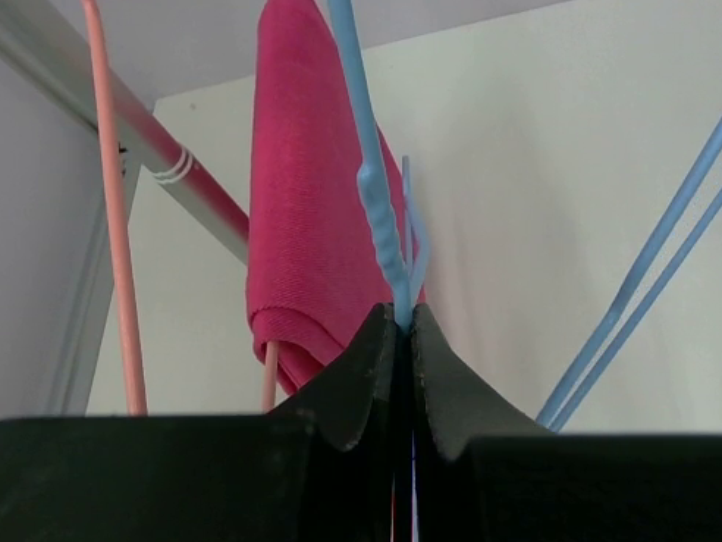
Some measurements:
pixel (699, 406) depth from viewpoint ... 15.5 inches.
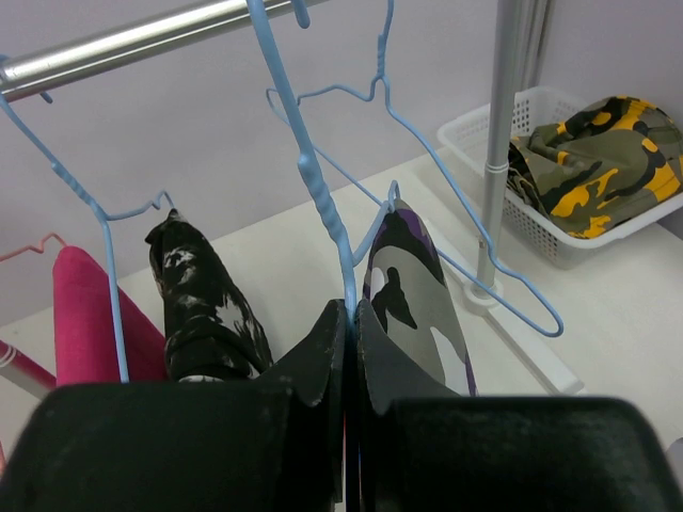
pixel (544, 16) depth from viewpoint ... 28.9 inches.
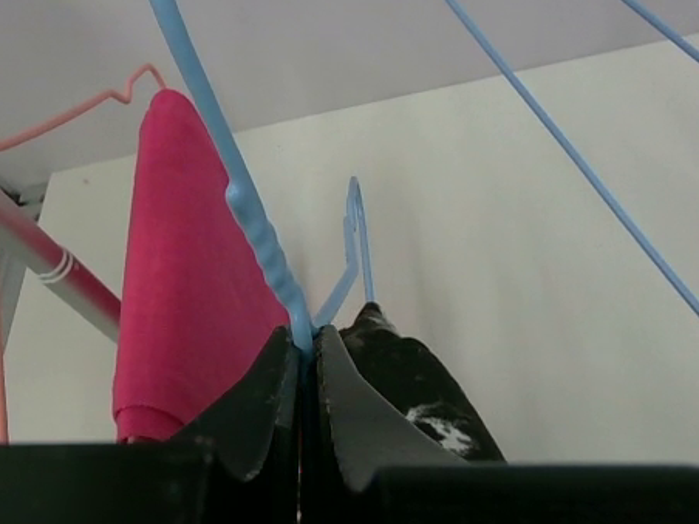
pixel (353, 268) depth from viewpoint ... 22.4 inches.
